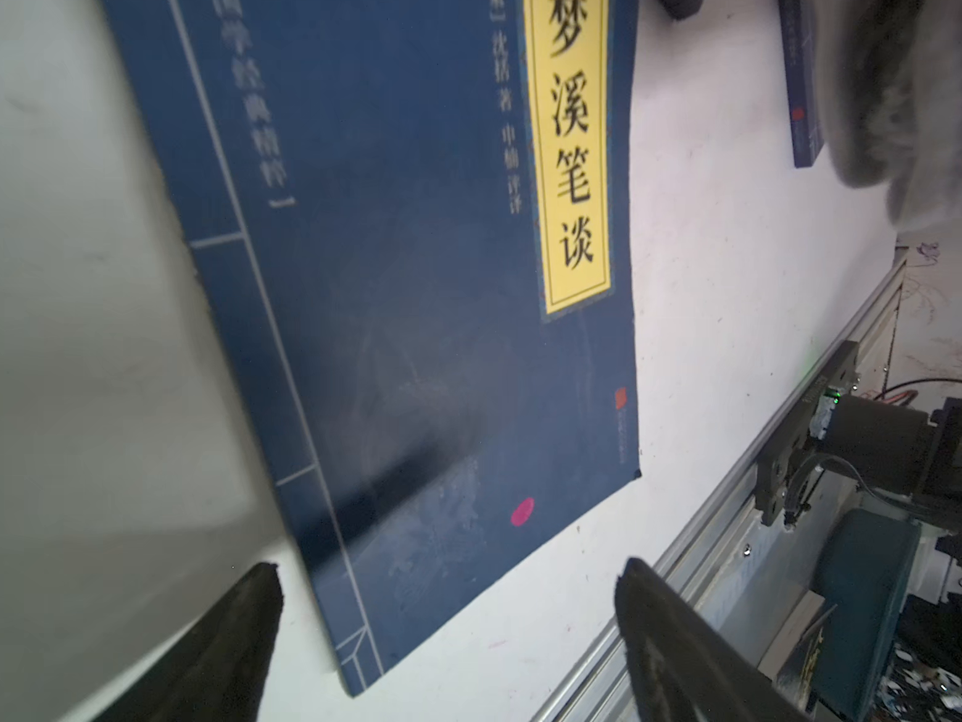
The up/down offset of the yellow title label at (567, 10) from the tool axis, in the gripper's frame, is 0.12 m up.
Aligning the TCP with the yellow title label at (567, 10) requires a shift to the right.
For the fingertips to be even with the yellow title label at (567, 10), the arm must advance 0.08 m.
